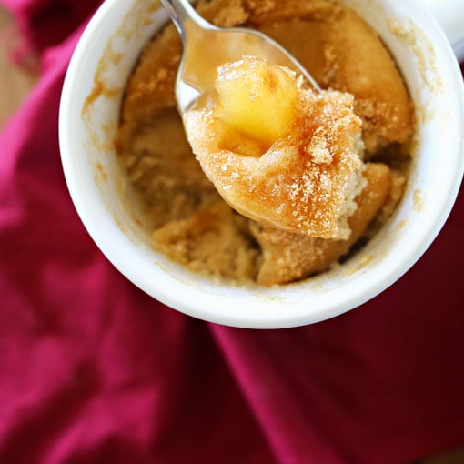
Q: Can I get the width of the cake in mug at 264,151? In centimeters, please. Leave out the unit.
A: 7.4
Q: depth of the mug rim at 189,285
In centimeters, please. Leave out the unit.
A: 27.3
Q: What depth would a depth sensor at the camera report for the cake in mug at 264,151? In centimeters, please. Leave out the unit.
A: 26.8
